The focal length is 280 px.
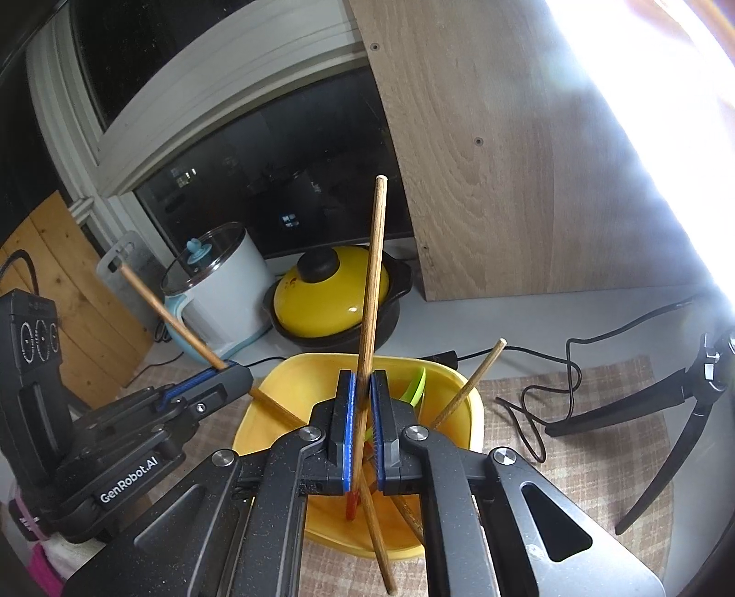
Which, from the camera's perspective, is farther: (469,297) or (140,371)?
(140,371)

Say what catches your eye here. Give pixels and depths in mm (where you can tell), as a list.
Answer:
- yellow bin (257, 427): 171 mm
- chopstick (372, 294)

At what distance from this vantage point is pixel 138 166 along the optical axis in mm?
360

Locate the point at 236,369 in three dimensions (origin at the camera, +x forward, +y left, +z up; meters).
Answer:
(0.150, 0.073, -0.037)

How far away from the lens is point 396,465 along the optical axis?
72mm

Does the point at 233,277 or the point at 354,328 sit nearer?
the point at 354,328

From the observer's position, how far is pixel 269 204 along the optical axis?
472 mm

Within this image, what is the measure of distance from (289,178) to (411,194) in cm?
23.7

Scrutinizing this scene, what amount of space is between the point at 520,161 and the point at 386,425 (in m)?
0.291

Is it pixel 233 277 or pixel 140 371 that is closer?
pixel 233 277

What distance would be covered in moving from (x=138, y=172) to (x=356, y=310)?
514 millimetres

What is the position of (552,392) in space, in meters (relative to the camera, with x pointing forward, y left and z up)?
(0.241, -0.202, -0.093)

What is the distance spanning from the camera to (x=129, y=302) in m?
0.490

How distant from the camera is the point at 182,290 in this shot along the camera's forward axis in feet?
1.094

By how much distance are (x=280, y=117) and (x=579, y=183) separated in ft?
1.347

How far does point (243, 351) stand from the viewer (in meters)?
0.427

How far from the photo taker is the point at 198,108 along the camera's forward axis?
10.93 inches

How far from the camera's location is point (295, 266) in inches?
14.53
